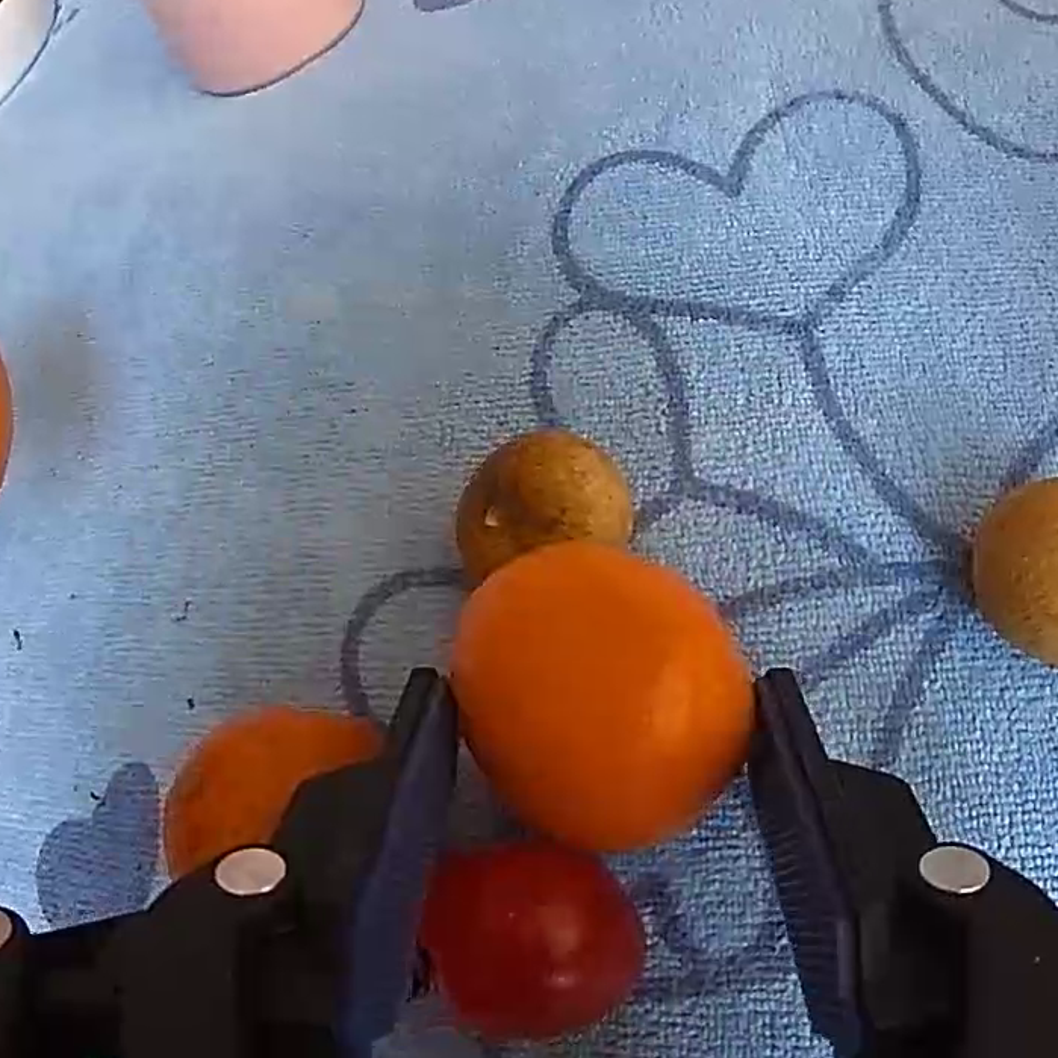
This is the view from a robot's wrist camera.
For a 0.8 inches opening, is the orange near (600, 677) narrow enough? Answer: no
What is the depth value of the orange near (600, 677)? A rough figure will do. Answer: About 4 inches from the camera.
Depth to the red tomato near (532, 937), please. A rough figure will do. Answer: About 4 inches.
